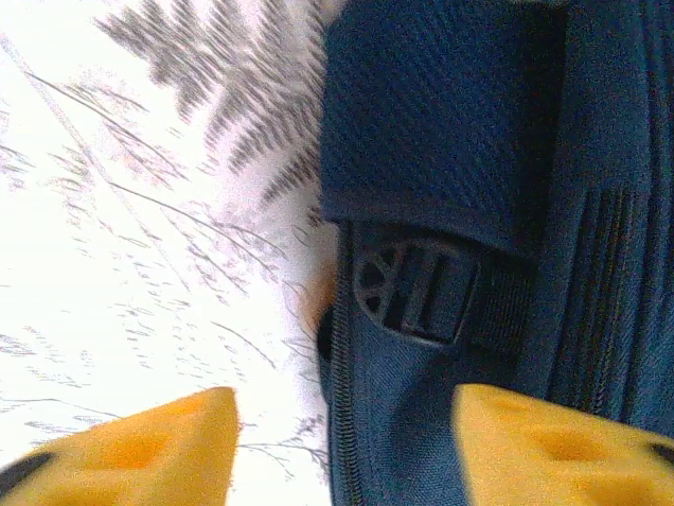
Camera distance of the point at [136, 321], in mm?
150 millimeters
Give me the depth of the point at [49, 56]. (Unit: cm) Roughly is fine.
13 centimeters
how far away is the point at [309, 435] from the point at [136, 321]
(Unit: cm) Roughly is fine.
9 centimeters
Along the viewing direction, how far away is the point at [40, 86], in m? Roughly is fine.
0.13 meters
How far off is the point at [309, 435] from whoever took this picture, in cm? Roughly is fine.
18 centimeters
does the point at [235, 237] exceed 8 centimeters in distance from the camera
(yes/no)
yes
